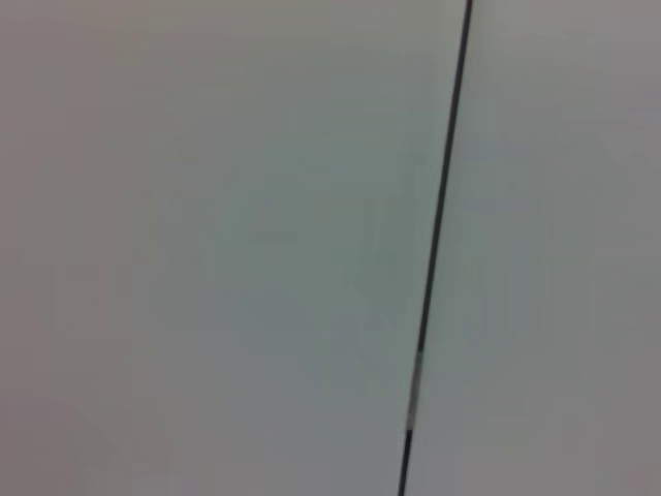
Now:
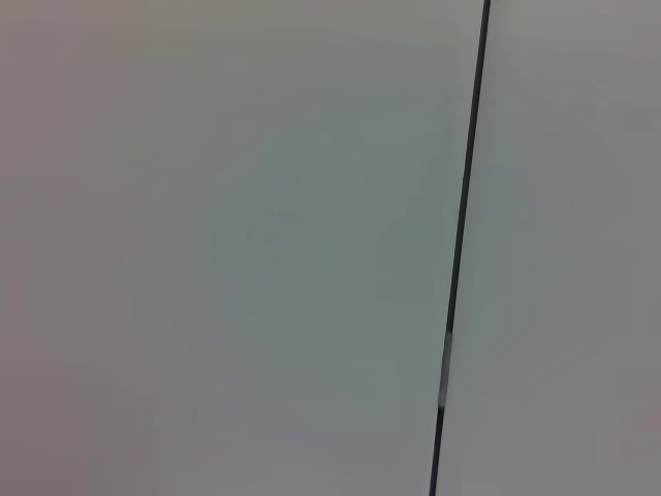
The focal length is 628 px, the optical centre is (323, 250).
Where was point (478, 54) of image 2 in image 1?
[459, 57]
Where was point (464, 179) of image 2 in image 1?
[440, 188]
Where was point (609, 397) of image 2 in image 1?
[586, 423]
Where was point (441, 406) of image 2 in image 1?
[409, 429]
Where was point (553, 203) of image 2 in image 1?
[532, 216]
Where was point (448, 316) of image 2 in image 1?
[420, 333]
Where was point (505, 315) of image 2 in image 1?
[479, 334]
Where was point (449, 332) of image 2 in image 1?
[420, 351]
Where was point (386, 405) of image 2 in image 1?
[351, 426]
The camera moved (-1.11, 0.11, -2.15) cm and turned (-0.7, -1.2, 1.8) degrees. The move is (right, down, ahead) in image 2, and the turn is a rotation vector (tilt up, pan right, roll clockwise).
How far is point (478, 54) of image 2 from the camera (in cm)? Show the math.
Match in image 1: (459, 57)
Lens distortion: small
Corrected for the turn = (459, 57) rotated by (0.7, 1.2, -1.8) degrees = (467, 43)
Shift in x = 467 - 478 = -11 px
Pixels from centre = 467 - 323 = 144 px
Depth = (focal length · move right - pixels from centre · move ahead) / shift = (628 · (-1.11) - 144 · (-2.15)) / (-11) = (-697.08 - (-309.6)) / (-11) = -387.48 / (-11) = 35.2 cm
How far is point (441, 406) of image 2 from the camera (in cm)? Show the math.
Match in image 1: (409, 429)
Lens distortion: small
Corrected for the turn = (409, 429) rotated by (0.7, 1.2, -1.8) degrees = (428, 418)
Shift in x = 428 - 441 = -13 px
Pixels from centre = 428 - 323 = 105 px
Depth = (focal length · move right - pixels from centre · move ahead) / shift = (628 · (-1.11) - 105 · (-2.15)) / (-13) = (-697.08 - (-225.75)) / (-13) = -471.33 / (-13) = 36.3 cm
